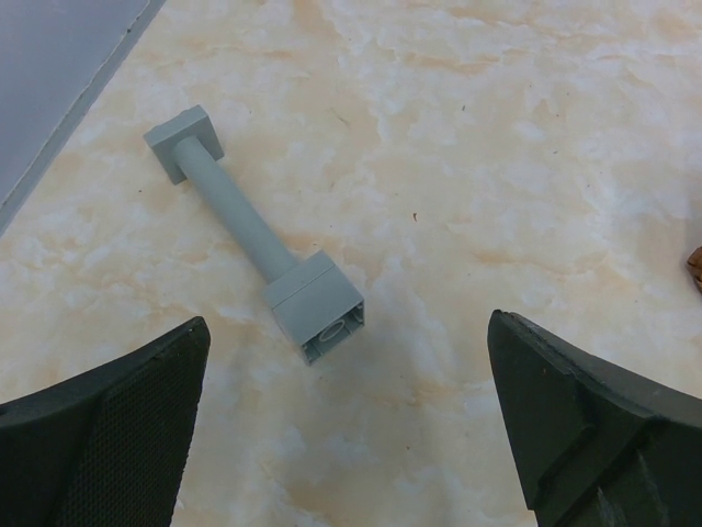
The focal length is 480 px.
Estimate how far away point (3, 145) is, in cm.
27.2
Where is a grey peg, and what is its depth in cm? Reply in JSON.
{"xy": [314, 299], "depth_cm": 18.7}
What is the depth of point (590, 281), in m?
0.22
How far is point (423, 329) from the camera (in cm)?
21.4
